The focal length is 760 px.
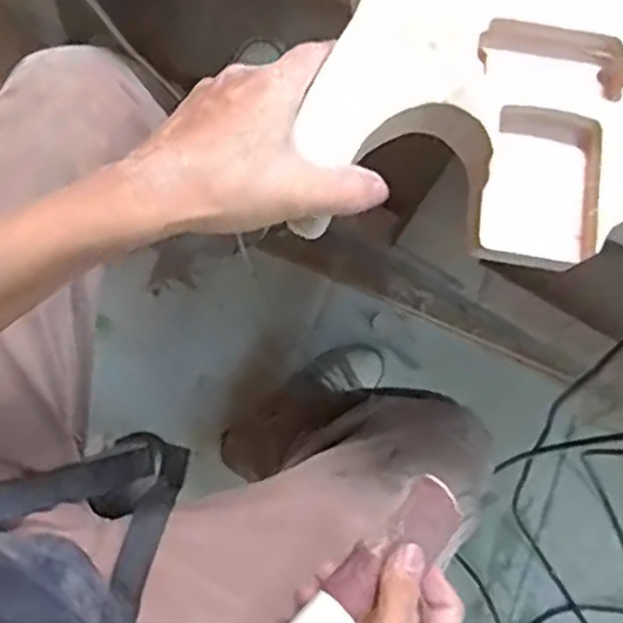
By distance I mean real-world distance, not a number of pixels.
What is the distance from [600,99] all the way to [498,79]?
2.27 inches

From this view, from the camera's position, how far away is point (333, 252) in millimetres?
1315

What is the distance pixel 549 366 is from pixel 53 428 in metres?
0.721

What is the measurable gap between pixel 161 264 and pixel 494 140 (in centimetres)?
78.0

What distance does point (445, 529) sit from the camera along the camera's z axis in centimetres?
50.7

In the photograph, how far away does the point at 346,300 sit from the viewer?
3.809 ft

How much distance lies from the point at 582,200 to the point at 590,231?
0.070ft

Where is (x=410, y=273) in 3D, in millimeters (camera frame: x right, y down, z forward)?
(122, -50, 978)

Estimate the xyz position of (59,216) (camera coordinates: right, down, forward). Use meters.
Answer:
(-0.120, -0.045, 0.349)

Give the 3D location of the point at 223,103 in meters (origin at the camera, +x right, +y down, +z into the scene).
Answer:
(-0.044, -0.104, 0.370)

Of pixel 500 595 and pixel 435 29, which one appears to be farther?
pixel 500 595

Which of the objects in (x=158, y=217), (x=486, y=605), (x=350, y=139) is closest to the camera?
(x=158, y=217)

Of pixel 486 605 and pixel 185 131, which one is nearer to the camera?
pixel 185 131

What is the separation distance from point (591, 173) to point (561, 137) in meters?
0.026

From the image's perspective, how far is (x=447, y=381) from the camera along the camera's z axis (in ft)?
3.628

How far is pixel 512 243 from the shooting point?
417 mm

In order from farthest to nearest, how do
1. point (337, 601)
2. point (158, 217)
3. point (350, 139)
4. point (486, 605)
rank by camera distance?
point (486, 605) → point (337, 601) → point (350, 139) → point (158, 217)

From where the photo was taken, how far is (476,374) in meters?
1.097

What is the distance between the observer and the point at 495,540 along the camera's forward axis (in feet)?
3.680

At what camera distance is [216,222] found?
1.198ft

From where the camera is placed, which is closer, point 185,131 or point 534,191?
point 185,131

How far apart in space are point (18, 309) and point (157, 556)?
0.246m

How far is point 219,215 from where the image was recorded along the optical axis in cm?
36.1
